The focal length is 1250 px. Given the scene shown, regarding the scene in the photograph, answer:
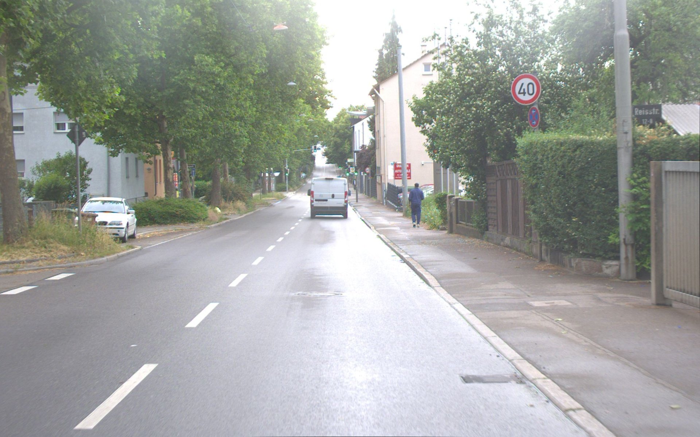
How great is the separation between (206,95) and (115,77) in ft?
58.7

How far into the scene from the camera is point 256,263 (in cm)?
2594

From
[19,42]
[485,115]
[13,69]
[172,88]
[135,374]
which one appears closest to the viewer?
[135,374]

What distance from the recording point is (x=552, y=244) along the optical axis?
24.0m

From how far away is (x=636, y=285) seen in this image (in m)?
18.7

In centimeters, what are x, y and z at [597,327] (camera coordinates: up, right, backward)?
(-124, 275, -1375)

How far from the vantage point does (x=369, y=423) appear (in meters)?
8.42

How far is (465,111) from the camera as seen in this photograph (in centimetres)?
3252

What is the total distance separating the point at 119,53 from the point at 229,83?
2068 centimetres

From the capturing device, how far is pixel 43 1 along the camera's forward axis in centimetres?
2097

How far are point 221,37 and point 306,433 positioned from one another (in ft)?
145

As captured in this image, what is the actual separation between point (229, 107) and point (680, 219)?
43.5 m

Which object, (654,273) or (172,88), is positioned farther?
(172,88)

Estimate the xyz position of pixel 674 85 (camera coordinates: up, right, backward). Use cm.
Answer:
(247, 629, -2402)

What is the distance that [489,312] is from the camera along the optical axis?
626 inches

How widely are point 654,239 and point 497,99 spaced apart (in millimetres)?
13734

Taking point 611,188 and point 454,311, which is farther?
point 611,188

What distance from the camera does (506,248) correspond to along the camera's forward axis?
96.7 ft

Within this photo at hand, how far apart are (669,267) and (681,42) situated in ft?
28.7

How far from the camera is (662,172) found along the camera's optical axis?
15.6 meters

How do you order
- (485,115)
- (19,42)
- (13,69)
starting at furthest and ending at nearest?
(485,115)
(13,69)
(19,42)

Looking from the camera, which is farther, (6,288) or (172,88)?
(172,88)

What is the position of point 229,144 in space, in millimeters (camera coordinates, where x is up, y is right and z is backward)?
(3829, -6539, -69282)
